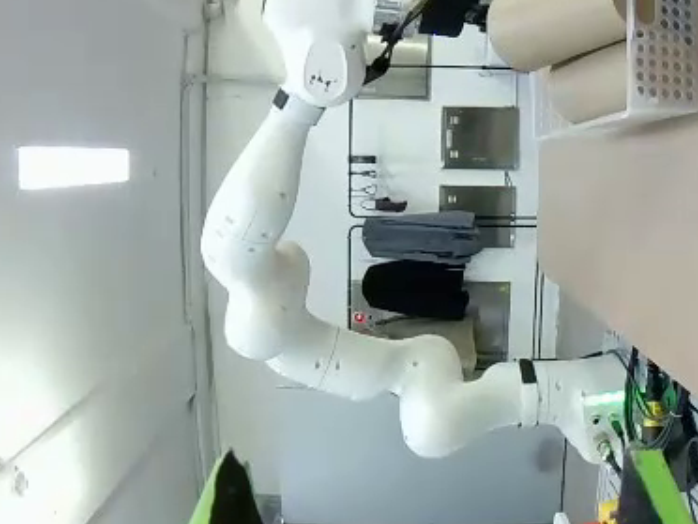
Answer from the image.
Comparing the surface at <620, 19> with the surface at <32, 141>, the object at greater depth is the surface at <32, 141>.
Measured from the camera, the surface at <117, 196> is 325 centimeters away.
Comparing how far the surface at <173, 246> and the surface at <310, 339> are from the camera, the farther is the surface at <173, 246>.
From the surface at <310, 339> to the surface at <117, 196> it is 252 centimeters.
